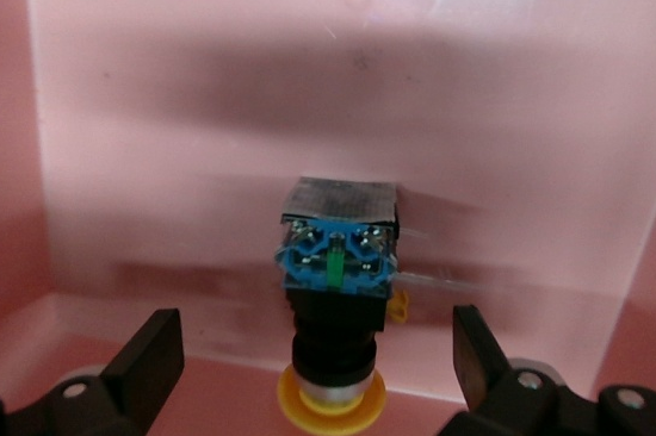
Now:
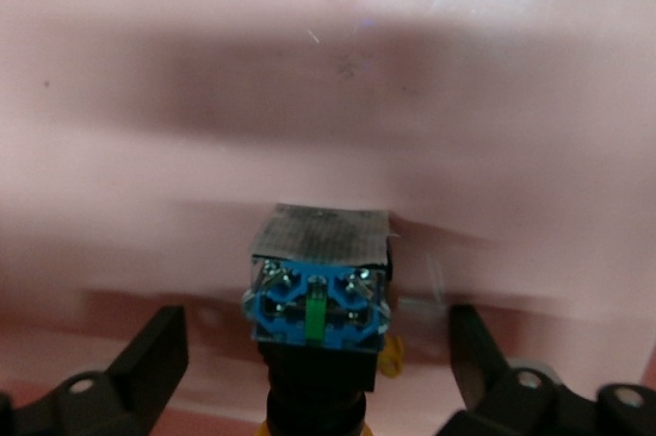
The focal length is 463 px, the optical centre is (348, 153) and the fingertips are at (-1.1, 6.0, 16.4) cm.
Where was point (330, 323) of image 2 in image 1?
[348, 272]
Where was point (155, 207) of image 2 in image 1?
[196, 184]
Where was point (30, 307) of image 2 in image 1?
[83, 273]
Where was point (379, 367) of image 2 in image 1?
[388, 312]
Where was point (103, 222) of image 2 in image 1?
[149, 198]
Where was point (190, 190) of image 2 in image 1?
[226, 168]
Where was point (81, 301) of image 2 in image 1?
[127, 268]
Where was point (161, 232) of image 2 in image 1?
[199, 206]
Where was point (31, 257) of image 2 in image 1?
[86, 229]
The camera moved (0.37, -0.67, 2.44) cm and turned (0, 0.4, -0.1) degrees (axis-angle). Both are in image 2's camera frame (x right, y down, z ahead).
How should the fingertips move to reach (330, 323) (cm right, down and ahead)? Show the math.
Same point in image 1: (348, 272)
Lens distortion: small
With the camera's turn undone = (348, 272) rotated by (0, -0.4, 0.1) degrees = (345, 272)
Shift in y = 272 − 323 = -51 px
Pixels from centre = 272 − 153 = 119 px
Depth = (focal length × move down − pixels from centre × move ahead) / shift = (463 × (-0.67) − 119 × 2.44) / (-51) = (-310.21 − 290.36) / (-51) = -600.57 / (-51) = 11.8 cm
Right of the camera = (x − centre x) × depth / focal length = (330 − 348) × 11.8 / 463 = -0.5 cm
Down from the camera = (y − centre y) × depth / focal length = (323 − 153) × 11.8 / 463 = 4.3 cm
Offset = (right, down, depth) − fingertips = (-0.5, 4.3, 11.8) − (-1.1, 6.0, 16.4) = (0.6, -1.7, -4.6) cm
Is that point where the fingertips would close? no
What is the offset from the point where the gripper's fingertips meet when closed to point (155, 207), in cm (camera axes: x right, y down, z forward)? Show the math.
Same point in image 1: (196, 184)
Lens distortion: small
With the camera's turn undone = (196, 184) rotated by (0, -0.4, 0.1) degrees = (192, 184)
Shift in x = 192 − 155 = 37 px
Pixels from centre = 192 − 348 = -156 px
Depth = (focal length × move right − pixels from centre × move ahead) / shift = (463 × 0.37 − (-156) × 2.44) / 37 = (171.31 − (-380.64)) / 37 = 551.95 / 37 = 14.9 cm
Right of the camera = (x − centre x) × depth / focal length = (155 − 348) × 14.9 / 463 = -6.2 cm
Down from the camera = (y − centre y) × depth / focal length = (207 − 153) × 14.9 / 463 = 1.7 cm
Offset = (right, down, depth) − fingertips = (-6.2, 1.7, 14.9) − (-1.1, 6.0, 16.4) = (-5.1, -4.3, -1.5) cm
Is that point where the fingertips would close? no
